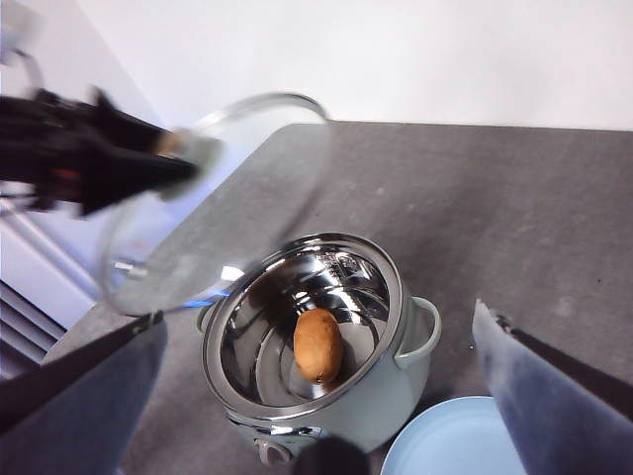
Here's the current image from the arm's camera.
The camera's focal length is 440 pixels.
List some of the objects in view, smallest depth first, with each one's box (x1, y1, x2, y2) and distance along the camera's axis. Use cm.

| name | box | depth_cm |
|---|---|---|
| silver cooking pot | [199, 234, 441, 463] | 43.2 |
| light blue plate | [381, 396, 525, 475] | 46.4 |

